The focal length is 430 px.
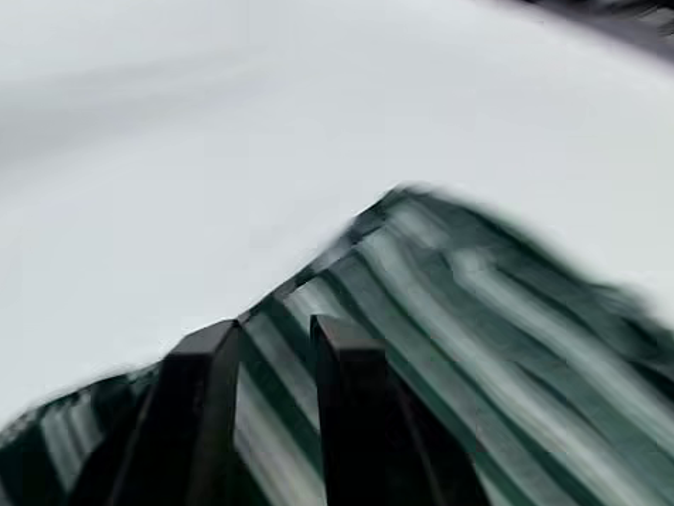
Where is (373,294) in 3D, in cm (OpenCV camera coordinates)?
(1.5, 1.7, 18.3)

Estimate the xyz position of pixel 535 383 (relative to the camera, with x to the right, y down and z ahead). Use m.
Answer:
(0.073, 0.048, 0.165)

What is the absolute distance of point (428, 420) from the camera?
0.067 meters

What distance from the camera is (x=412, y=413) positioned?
68mm

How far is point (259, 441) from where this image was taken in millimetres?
126

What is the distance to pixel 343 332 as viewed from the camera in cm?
8.7

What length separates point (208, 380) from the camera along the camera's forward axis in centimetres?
7.0

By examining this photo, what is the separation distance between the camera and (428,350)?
0.551 feet

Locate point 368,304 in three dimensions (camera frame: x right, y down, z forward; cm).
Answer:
(1.3, 2.1, 17.8)

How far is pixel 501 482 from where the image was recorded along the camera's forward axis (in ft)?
0.466

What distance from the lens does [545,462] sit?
14.9cm

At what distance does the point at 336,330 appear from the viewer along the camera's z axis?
0.290 feet
